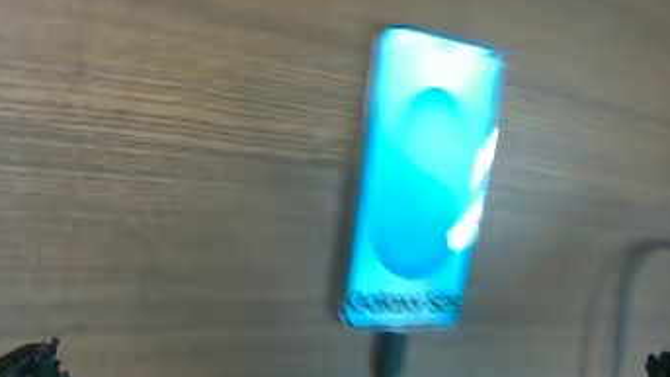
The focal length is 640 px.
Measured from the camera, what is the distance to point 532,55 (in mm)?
340

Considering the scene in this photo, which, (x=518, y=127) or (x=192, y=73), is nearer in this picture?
(x=192, y=73)

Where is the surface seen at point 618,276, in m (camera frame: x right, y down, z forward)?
(0.182, 0.056, 0.398)

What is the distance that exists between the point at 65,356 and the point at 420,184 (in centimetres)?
17.0

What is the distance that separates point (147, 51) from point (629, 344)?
35.1 centimetres

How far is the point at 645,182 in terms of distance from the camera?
0.398 meters

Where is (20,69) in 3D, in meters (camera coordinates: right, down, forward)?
(-0.113, -0.043, 0.233)

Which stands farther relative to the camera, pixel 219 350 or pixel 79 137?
pixel 219 350

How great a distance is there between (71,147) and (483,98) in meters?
0.192

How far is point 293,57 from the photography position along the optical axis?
27.9 centimetres

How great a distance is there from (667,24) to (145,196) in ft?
1.093

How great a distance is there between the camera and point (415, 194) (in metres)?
0.307

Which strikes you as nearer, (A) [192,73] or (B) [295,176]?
(A) [192,73]

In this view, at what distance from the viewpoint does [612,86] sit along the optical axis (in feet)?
1.219

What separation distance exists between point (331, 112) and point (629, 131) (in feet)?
0.684

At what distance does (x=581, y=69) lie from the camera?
1.174ft

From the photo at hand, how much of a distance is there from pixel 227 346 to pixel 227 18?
141mm

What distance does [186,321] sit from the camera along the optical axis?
274 millimetres

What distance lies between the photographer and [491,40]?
0.326m

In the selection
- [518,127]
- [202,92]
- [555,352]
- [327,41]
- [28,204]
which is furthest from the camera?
[555,352]

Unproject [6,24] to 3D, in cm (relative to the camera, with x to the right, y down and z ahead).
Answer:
(-11.7, -5.9, 22.9)

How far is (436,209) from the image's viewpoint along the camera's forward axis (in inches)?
12.35

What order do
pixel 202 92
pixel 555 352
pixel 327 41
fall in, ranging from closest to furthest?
pixel 202 92 < pixel 327 41 < pixel 555 352
